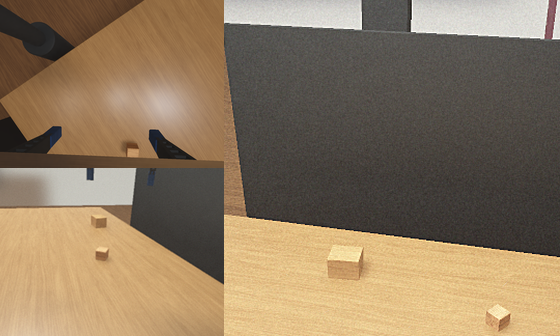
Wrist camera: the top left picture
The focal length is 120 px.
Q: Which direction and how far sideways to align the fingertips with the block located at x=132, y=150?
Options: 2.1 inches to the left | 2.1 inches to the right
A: 2.1 inches to the right
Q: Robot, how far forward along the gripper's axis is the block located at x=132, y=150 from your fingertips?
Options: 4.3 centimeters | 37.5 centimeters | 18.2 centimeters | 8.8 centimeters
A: 18.2 centimeters
